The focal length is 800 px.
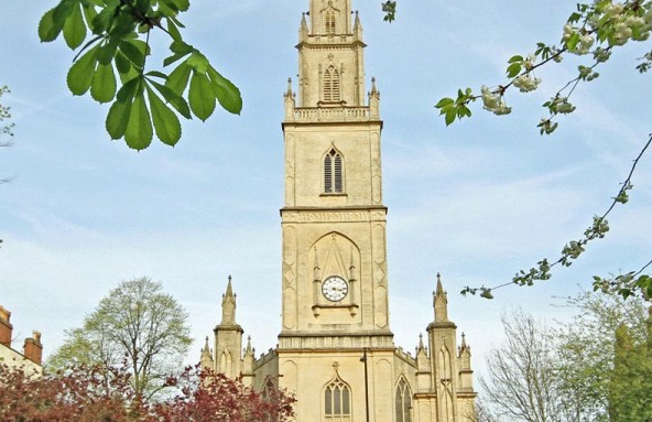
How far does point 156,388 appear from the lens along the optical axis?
149 feet

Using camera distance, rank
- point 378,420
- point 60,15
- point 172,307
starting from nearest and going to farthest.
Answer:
point 60,15, point 378,420, point 172,307

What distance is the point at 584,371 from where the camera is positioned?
27.7 meters

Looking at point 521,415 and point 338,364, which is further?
point 338,364

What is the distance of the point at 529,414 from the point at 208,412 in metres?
11.6

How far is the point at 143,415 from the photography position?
29.0 metres

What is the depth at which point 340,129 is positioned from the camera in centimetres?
4463

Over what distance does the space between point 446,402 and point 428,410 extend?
1182 mm

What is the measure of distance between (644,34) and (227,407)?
26978mm

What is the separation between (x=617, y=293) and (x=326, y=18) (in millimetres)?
43487

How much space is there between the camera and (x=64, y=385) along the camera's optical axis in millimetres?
27659

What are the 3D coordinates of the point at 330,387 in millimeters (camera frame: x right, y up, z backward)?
(241, -8892, -39863)

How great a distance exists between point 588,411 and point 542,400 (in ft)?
5.15

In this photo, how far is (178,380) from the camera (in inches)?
1216

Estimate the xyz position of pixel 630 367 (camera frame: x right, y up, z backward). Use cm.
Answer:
(1064, -549, -2790)

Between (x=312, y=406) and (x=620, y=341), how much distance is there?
629 inches

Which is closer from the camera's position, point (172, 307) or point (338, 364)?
point (338, 364)

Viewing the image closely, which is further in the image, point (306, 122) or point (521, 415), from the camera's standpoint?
point (306, 122)

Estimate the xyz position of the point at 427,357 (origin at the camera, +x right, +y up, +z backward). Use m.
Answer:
(5.97, -8.64, -46.70)

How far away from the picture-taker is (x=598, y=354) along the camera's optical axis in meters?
28.8

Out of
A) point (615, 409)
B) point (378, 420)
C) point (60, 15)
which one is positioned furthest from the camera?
point (378, 420)

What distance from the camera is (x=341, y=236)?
1670 inches

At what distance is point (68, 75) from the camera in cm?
262
